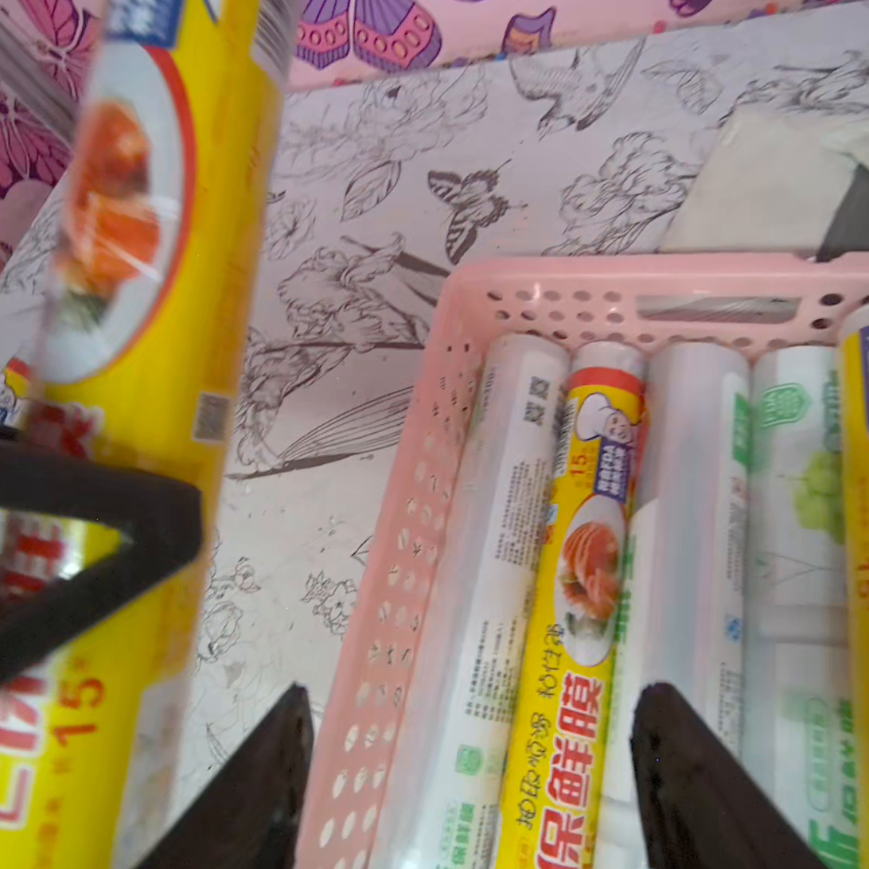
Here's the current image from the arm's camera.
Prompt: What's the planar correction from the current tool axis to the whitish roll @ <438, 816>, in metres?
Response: 0.015 m to the left and 0.136 m down.

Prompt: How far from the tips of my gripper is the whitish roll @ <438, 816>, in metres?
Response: Roughly 0.149 m.

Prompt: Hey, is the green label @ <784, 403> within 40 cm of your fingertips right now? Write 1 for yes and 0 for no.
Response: 1

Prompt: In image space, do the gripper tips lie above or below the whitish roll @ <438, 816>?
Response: Above.

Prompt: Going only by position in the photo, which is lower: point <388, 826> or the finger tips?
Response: Point <388, 826>.

